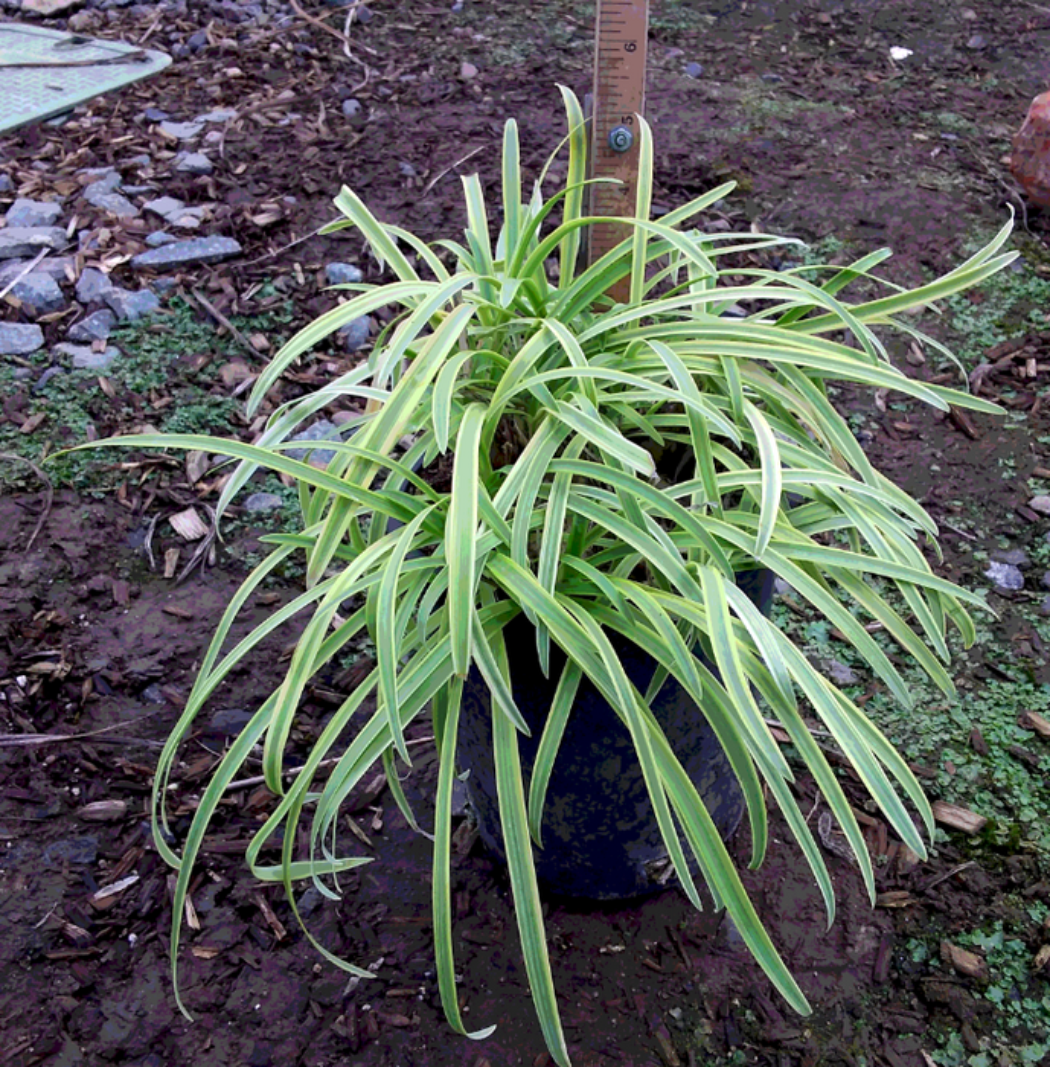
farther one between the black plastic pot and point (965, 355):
point (965, 355)
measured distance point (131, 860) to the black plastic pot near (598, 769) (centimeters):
26.9
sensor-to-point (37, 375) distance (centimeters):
116.4
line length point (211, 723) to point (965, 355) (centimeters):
61.3
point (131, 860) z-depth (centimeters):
87.6
